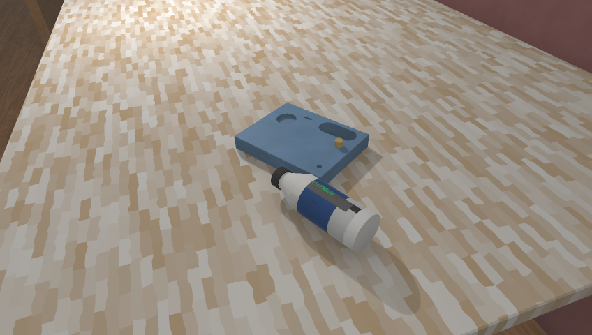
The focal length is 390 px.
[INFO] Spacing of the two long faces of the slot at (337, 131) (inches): 1 inch
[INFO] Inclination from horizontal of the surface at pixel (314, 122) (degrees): 1°
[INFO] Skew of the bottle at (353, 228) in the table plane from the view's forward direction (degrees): 44°
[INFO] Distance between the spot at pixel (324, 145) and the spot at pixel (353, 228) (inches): 7 inches
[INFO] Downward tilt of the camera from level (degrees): 39°
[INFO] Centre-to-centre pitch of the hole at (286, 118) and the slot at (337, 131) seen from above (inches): 4 inches
